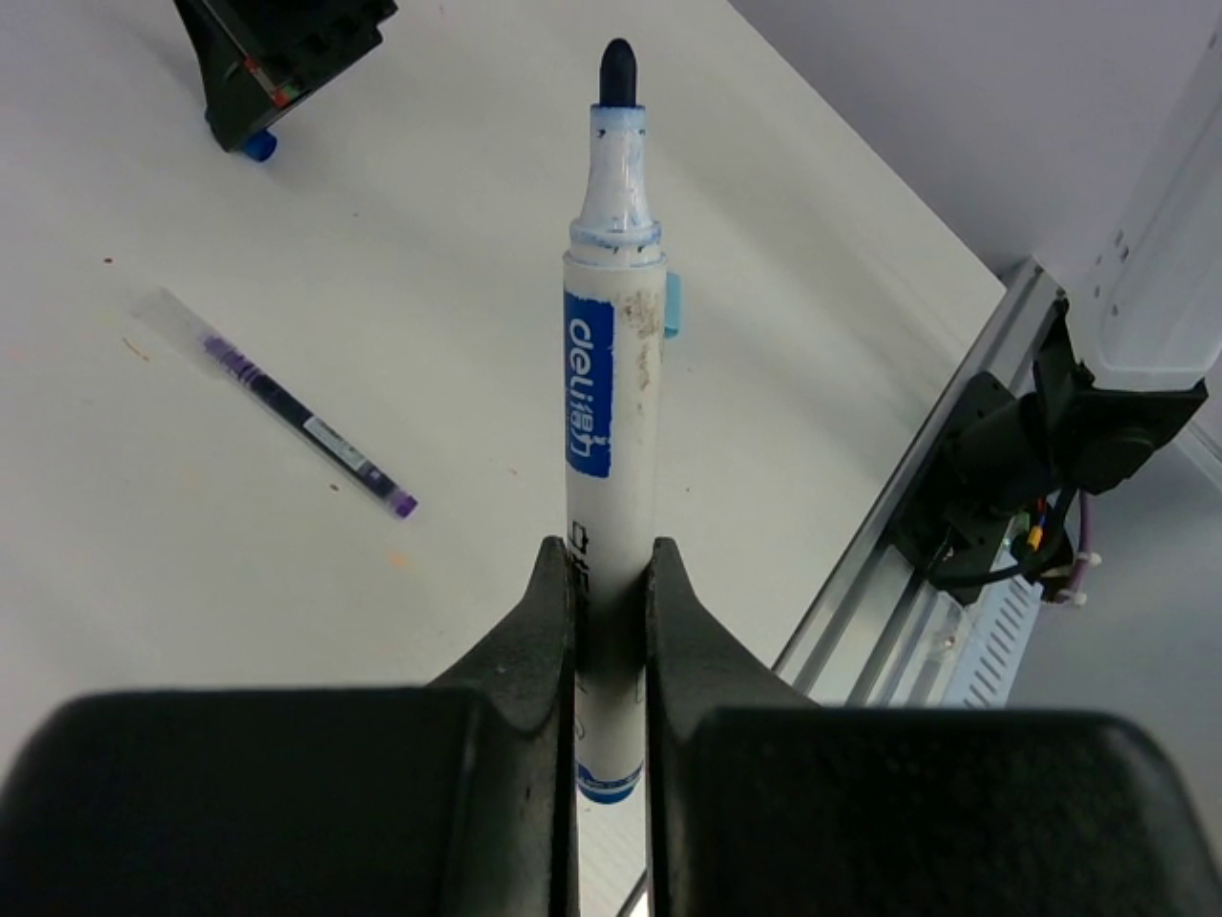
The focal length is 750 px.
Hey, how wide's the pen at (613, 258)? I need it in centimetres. 1.4 centimetres
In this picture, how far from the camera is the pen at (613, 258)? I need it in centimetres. 9.7 centimetres
